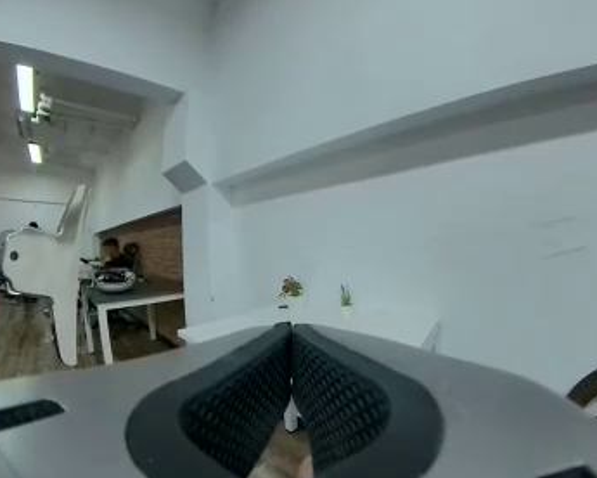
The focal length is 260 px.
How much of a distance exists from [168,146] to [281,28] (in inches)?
46.30

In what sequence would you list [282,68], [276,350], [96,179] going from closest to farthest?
[276,350] → [282,68] → [96,179]

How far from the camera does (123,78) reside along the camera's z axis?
1.330m

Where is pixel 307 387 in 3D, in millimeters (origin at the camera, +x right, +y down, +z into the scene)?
(4, 59, 101)

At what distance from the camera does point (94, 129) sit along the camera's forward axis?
3701 millimetres

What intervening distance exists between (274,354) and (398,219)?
3.481 ft

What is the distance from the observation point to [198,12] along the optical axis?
1.634m

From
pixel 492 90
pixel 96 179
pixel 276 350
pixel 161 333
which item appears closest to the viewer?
pixel 276 350

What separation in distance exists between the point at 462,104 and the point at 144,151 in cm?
339.8

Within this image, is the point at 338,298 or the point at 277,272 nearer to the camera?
the point at 338,298

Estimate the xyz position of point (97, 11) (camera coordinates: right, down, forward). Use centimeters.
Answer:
(-134.7, -144.9, 105.0)

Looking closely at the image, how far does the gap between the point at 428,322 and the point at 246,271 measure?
114.9 cm

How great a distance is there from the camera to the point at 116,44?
1.195m

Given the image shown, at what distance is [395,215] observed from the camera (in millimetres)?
1069

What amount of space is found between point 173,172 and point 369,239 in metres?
1.435

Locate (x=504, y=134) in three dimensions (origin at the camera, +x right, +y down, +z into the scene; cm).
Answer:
(75.8, -35.1, 76.3)

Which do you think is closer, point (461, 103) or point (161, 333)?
point (461, 103)

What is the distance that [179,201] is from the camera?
7.154 ft

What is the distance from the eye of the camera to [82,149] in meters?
4.455

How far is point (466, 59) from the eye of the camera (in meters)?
0.678

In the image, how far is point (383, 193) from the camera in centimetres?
109.6

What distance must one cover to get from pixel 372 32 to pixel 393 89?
0.315m

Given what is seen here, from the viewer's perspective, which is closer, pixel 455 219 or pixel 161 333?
pixel 455 219
